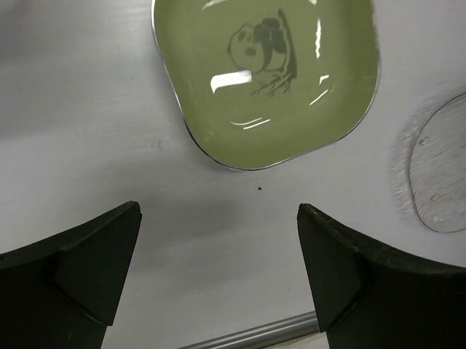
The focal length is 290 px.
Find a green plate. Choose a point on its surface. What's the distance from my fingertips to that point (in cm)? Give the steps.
Where the fingertips would meet: at (217, 209), depth ~ 14.9 cm
Green plate: at (266, 80), depth ~ 22.2 cm
Forward = object depth - fingertip depth = 22.2 - 14.9 = 7.3 cm
Right of the fingertips ~ 3.5 cm
Down from the fingertips ~ -9.2 cm
Distance = sqrt(forward**2 + right**2 + down**2) = sqrt(7.3**2 + 3.5**2 + (-9.2)**2) = 12.3 cm
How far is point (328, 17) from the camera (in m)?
0.217
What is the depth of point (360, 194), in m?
0.272
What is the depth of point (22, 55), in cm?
18.3
